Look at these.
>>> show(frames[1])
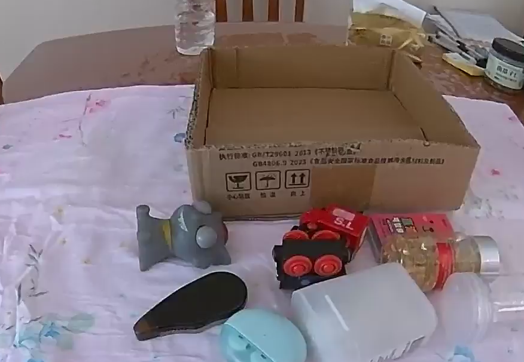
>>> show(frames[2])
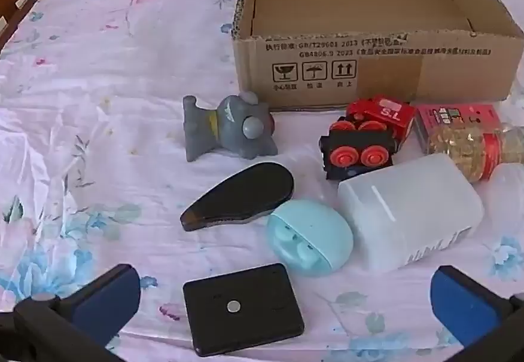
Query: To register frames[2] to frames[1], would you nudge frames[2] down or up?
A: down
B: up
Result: A
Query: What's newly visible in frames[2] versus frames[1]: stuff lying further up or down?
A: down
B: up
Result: A
